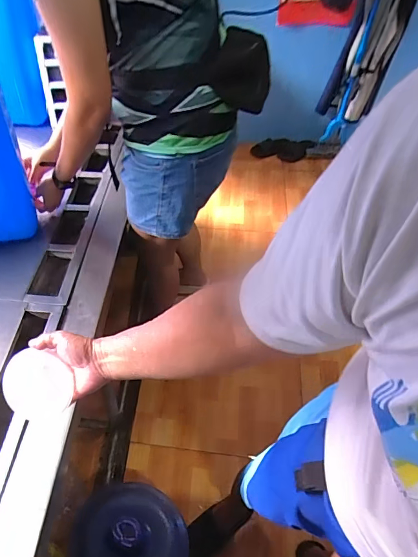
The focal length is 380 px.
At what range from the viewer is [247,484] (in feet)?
2.502

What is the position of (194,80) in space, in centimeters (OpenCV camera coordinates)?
(-4.4, -35.2, 82.5)

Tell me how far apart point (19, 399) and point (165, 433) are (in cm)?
89.9

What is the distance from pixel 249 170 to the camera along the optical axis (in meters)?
2.819

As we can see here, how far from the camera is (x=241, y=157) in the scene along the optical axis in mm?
2835

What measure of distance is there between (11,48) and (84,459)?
4.700 feet

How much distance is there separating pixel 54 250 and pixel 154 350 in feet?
2.232

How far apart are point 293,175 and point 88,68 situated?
7.023 feet

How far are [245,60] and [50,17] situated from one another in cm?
41.0

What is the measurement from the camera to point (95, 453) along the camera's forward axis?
4.143 feet

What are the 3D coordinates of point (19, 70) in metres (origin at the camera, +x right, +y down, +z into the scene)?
(-0.669, -0.680, 1.400)

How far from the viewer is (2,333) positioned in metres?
0.780

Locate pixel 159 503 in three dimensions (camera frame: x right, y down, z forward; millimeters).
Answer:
(-117, 540, 802)

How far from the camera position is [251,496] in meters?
0.748

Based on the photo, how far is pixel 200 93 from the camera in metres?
0.846

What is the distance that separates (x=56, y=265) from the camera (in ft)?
3.280

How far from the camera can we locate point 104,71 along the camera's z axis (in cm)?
82.9

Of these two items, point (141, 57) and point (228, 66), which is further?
point (228, 66)

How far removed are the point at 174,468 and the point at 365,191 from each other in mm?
1265
